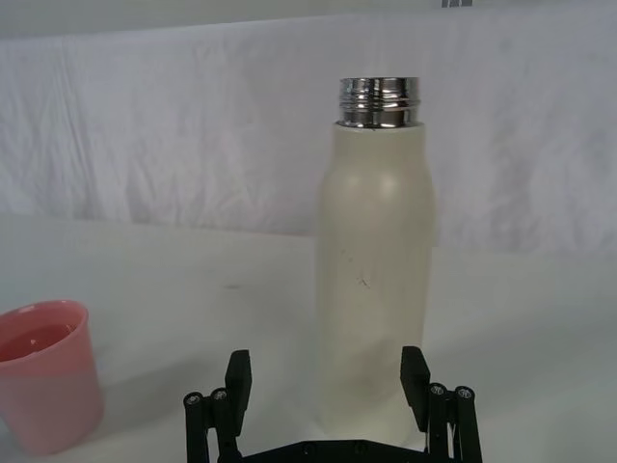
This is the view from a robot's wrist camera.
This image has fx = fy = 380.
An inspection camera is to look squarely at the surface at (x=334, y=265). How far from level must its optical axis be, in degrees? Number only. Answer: 1
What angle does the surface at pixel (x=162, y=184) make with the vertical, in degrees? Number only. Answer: 0
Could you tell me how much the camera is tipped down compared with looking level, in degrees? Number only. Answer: 21
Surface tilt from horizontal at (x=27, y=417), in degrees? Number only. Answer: 84
